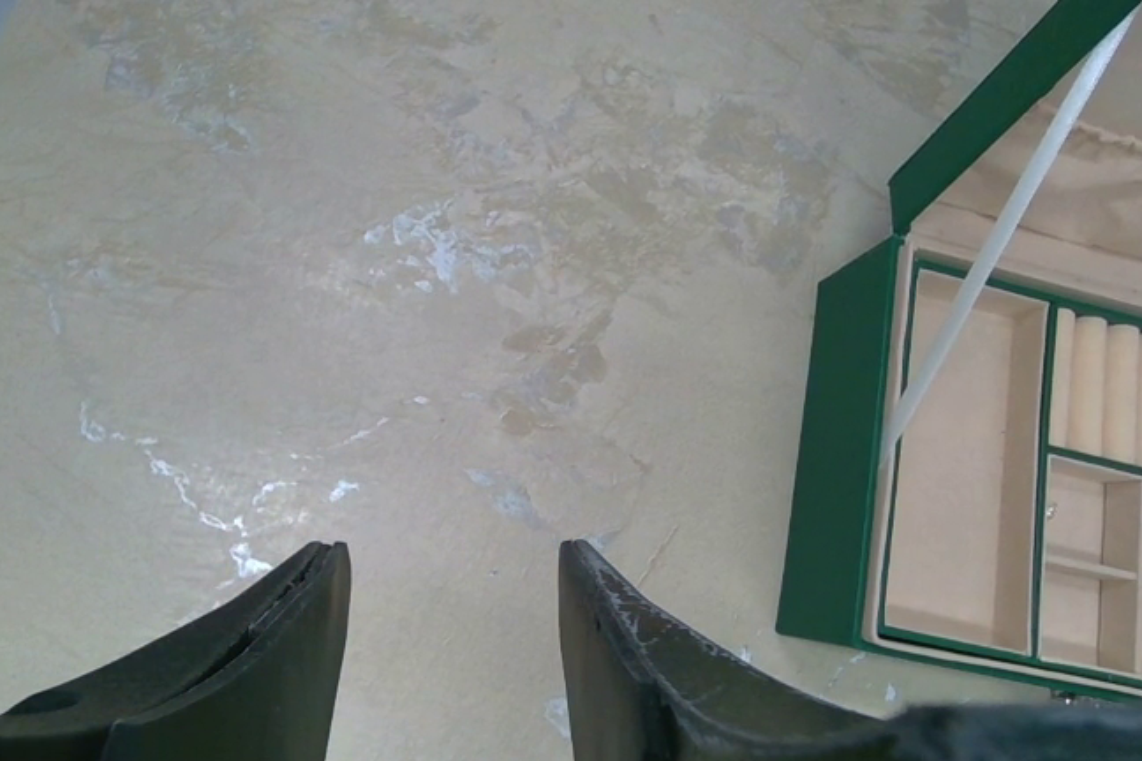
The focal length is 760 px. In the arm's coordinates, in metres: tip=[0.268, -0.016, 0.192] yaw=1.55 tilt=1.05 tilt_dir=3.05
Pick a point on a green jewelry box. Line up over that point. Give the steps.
Green jewelry box: at (980, 559)
Going straight down, the gripper lands at: (416, 576)
Offset right in the picture ≈ 0.229 m
Offset up in the picture ≈ 0.007 m
Picture right, in the arm's axes = (cos(yaw), sin(yaw)) = (cos(1.55), sin(1.55)) = (0.021, 1.000)
Picture up, in the arm's axes = (-sin(yaw), cos(yaw)) = (-1.000, 0.021)
Move = offset right · picture right + offset up · picture up = 0.229 · (0.021, 1.000) + 0.007 · (-1.000, 0.021) = (-0.002, 0.229) m
Goal = tip + move = (0.268, -0.016) + (-0.002, 0.229) = (0.266, 0.213) m
Length of the move = √((-0.002)² + 0.229²) = 0.229 m
Lined up before the move (within 0.02 m)? 0.229 ≥ 0.02, so no
